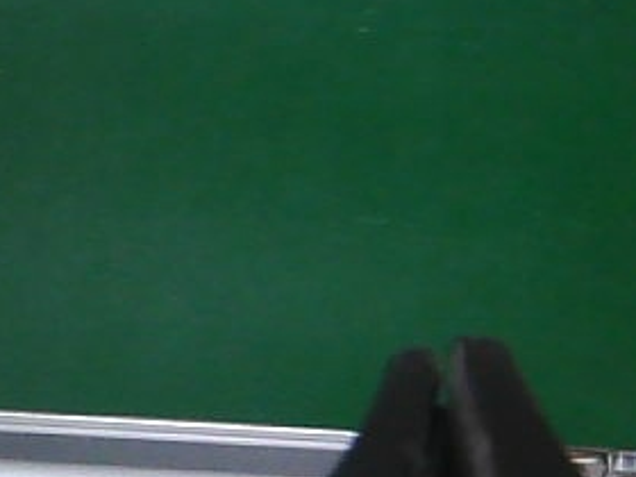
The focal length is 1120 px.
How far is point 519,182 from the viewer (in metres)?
0.314

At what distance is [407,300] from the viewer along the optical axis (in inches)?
12.06

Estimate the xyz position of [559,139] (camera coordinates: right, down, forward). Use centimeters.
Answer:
(7.0, -2.8, 31.7)

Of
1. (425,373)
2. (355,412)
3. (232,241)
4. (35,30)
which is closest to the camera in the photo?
(425,373)

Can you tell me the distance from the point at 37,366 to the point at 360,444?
232 millimetres

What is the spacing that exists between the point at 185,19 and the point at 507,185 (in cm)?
11.2

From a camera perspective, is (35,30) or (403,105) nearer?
(403,105)

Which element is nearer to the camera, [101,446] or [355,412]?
[355,412]

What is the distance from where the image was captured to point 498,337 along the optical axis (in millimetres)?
300

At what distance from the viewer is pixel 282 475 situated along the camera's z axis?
0.357 meters

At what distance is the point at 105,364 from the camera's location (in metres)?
0.310

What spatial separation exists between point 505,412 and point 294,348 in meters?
0.211

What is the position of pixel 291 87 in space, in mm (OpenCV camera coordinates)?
(-8, -45, 333)

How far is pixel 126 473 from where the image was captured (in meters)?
0.368

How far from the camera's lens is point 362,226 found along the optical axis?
0.315 metres

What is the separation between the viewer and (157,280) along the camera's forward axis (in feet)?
1.039

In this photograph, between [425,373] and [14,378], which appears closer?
[425,373]

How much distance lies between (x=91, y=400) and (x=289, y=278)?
0.195 ft

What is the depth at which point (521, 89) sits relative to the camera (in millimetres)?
324

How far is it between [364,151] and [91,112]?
82mm

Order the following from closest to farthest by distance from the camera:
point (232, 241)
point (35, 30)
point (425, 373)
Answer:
point (425, 373)
point (232, 241)
point (35, 30)

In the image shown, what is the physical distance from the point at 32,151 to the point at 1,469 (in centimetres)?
10.5

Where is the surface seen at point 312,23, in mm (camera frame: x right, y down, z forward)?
(-2, -66, 340)
